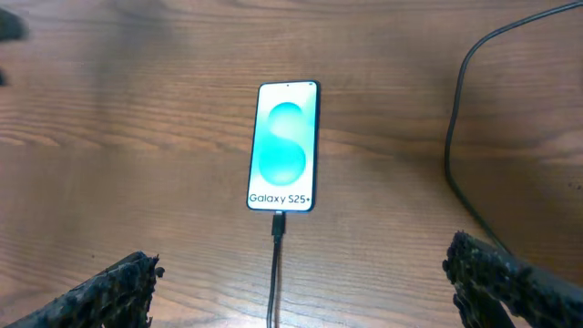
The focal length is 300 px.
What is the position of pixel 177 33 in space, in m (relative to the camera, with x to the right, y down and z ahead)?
(-0.167, -0.194, 0.440)

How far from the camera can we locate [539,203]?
11.15 inches

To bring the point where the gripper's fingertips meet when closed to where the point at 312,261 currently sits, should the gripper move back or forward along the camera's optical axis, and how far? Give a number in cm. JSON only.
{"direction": "forward", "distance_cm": 21.3}

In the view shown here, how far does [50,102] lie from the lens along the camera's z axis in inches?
17.62

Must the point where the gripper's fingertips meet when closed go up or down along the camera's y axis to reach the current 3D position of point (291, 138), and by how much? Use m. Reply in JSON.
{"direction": "up", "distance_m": 0.062}

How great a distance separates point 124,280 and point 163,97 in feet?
1.220

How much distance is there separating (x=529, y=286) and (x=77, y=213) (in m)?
0.455

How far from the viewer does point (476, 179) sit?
0.301 metres

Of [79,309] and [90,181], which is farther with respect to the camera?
[90,181]

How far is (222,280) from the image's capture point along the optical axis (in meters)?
0.319

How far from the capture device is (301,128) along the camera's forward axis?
0.344m

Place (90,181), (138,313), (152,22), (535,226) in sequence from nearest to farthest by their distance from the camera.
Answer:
1. (138,313)
2. (535,226)
3. (90,181)
4. (152,22)

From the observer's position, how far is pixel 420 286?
0.924ft

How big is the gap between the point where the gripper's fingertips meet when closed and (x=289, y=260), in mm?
228

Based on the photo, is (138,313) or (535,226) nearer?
(138,313)

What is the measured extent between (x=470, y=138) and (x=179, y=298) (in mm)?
359

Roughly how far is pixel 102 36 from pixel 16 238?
1.043 ft

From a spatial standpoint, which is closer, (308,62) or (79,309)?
(79,309)

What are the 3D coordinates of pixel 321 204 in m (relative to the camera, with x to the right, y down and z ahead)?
(0.035, 0.046, 0.323)

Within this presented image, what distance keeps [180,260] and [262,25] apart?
12.80 inches

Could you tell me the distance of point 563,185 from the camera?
0.932ft

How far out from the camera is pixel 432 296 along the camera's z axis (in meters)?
0.277

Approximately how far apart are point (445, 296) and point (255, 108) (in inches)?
11.36

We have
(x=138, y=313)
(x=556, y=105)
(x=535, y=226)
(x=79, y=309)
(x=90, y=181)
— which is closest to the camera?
(x=79, y=309)

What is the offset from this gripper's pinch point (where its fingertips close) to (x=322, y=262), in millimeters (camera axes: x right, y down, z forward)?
(35, 69, 210)

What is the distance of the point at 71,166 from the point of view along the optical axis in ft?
1.325

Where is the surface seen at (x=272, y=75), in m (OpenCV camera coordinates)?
(-0.021, -0.114, 0.385)
